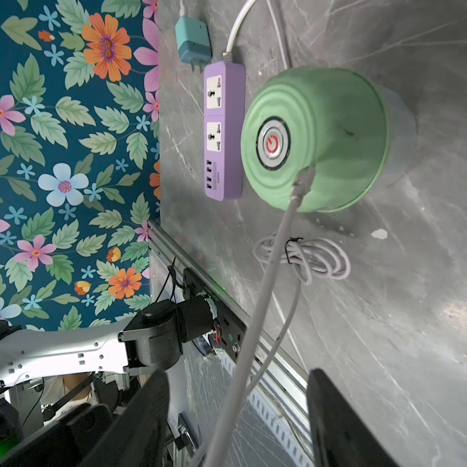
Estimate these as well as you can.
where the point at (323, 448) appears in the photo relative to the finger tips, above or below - below
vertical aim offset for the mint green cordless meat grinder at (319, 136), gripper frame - 67 mm up
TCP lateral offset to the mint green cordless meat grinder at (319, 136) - 46 mm right
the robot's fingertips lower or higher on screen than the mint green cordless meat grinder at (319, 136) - lower
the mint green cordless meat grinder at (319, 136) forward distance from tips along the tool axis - 86 mm
